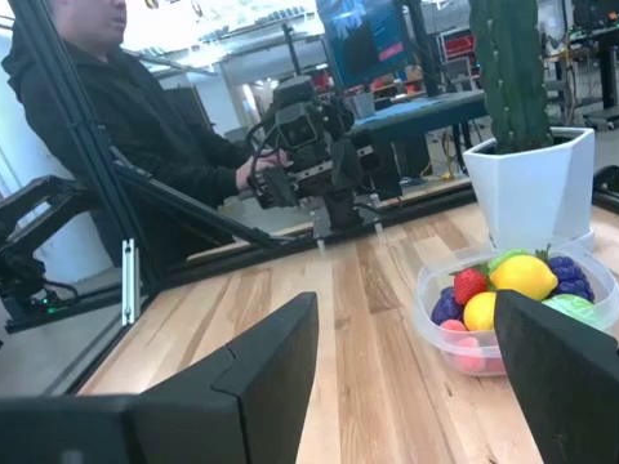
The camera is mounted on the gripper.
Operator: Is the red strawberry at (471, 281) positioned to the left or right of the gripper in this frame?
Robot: right
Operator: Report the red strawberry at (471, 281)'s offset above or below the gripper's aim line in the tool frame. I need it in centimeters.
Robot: 12.3 centimeters down
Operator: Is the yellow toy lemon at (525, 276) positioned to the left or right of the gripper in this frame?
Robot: right
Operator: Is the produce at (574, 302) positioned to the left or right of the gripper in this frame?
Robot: right
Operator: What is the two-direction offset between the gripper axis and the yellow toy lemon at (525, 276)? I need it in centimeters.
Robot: 12.3 centimeters right, then 10.2 centimeters down
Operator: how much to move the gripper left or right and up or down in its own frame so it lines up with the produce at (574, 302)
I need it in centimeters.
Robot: 15.4 centimeters right, then 11.2 centimeters down
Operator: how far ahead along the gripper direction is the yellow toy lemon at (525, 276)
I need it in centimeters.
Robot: 22.5 centimeters
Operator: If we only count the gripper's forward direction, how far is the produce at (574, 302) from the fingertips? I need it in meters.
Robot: 0.198 meters
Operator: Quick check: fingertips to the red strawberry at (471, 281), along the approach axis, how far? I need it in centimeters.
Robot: 25.6 centimeters
